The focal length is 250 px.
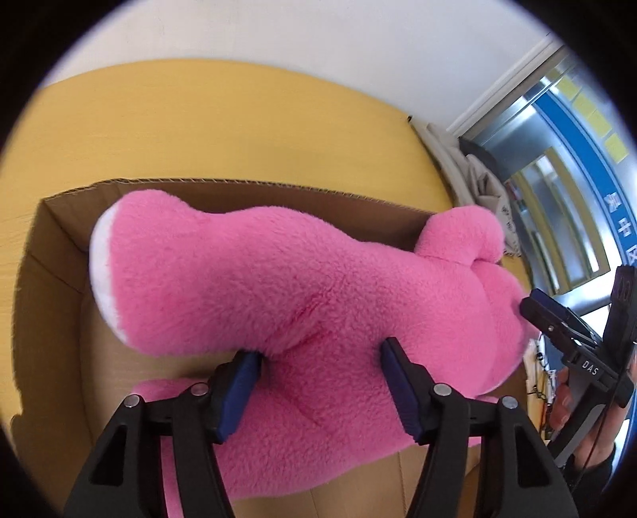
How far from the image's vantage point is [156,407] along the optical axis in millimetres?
66

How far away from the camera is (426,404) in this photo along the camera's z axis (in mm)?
70

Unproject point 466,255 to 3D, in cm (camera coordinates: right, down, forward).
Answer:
(12.7, -1.4, 17.8)

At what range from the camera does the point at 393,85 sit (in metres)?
0.509

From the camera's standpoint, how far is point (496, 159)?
61.8 centimetres

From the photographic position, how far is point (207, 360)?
164 millimetres

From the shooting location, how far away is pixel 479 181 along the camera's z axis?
1.499 ft

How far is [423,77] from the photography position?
1.505 ft

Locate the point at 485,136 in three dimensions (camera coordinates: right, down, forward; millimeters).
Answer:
(559, -442, 564)

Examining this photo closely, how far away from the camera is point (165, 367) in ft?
0.486

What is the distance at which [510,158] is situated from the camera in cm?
58.8
